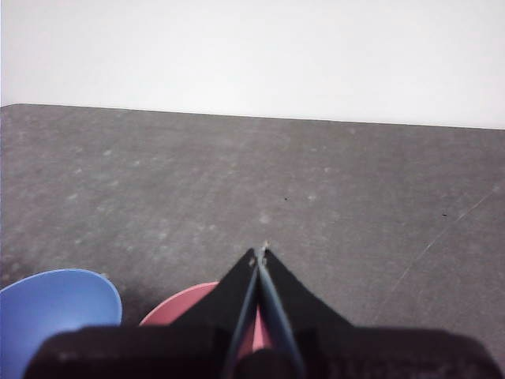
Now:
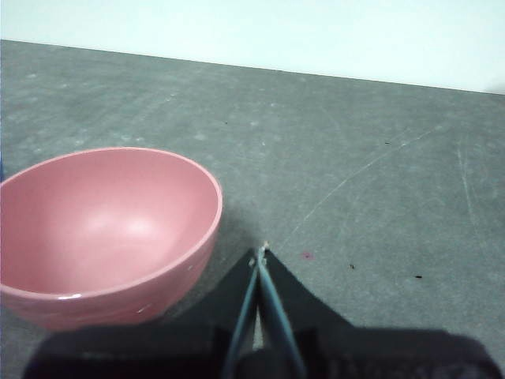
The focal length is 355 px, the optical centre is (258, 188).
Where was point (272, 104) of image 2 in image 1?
[326, 169]
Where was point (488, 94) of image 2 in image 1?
out of view
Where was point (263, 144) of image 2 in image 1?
[324, 224]
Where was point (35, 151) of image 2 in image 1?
[127, 249]
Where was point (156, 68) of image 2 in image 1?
[213, 130]
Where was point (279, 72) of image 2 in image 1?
[328, 122]
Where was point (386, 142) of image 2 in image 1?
[443, 214]
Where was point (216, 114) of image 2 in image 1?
[275, 188]
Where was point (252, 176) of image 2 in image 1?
[318, 268]
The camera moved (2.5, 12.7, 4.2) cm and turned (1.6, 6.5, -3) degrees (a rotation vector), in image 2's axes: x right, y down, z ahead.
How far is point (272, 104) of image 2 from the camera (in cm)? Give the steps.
Match in image 1: (326, 169)
Lens distortion: small
Without the rotation = (326, 169) rotated by (-1.6, -6.5, 3) degrees = (286, 182)
Disparity in y = 182 − 104 = 78 px
Pixels from centre = 182 − 188 = -6 px
Depth = (focal length × move down − pixels from centre × move ahead) / disparity = (355 × 12.7 − (-6) × 4.2) / 78 = (4508.5 − (-25.2)) / 78 = 4533.7 / 78 = 58.1 cm
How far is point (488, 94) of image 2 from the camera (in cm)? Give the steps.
Match in image 1: out of view, so can't triangulate
Depth by eye ≈ 70.2 cm
